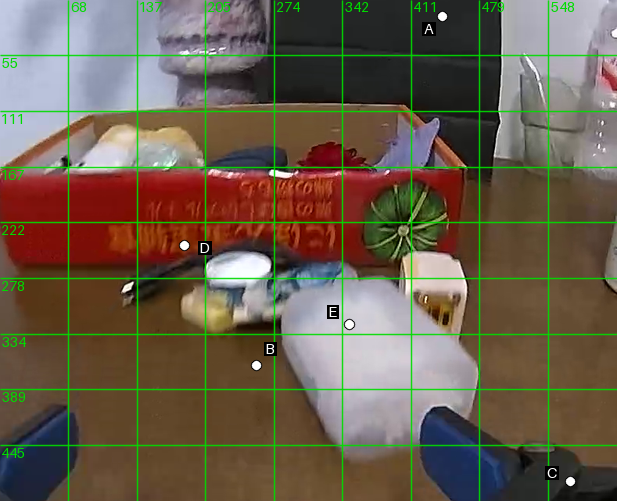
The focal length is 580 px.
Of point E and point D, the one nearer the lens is point E.
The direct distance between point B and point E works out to 64mm.
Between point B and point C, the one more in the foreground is point C.
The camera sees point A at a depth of 541mm.
